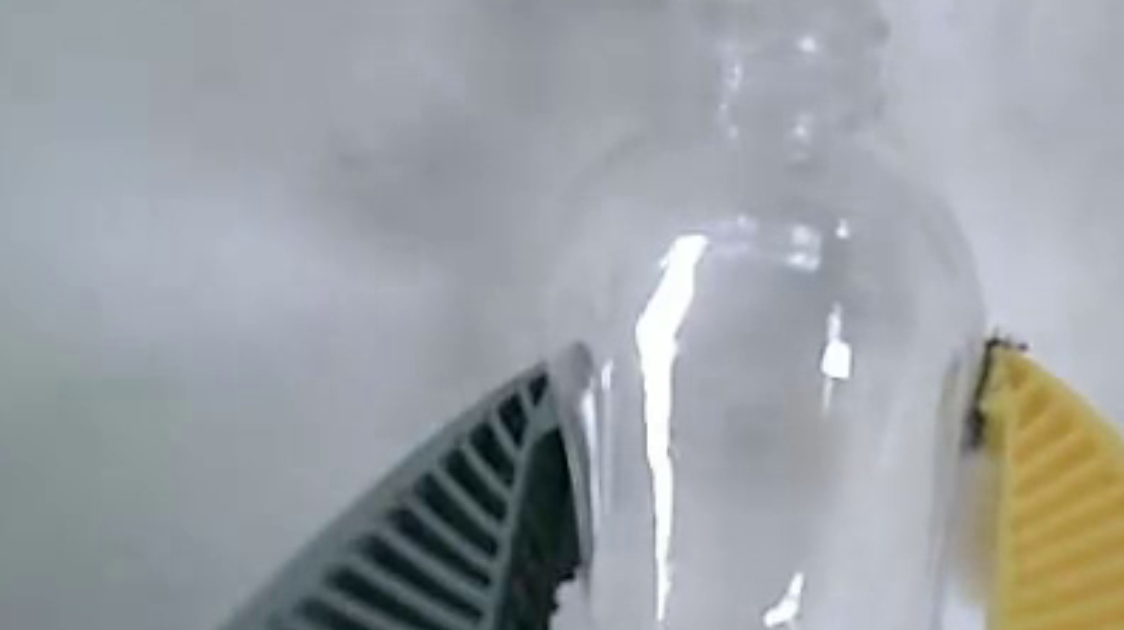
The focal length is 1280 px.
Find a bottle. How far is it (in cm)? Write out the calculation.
Position in the image: (773, 293)
Endpoints: (592, 439), (963, 422)
Span in pixels = √((963 − 592)² + (439 − 422)²) = 371 px
Physical span ≈ 3.7 cm
Distance = focal length × physical span / span in pixels = 1280 × 3.7 / 371 = 12.8 cm
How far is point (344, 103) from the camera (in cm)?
12.0
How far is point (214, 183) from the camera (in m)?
0.124
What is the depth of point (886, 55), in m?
0.118
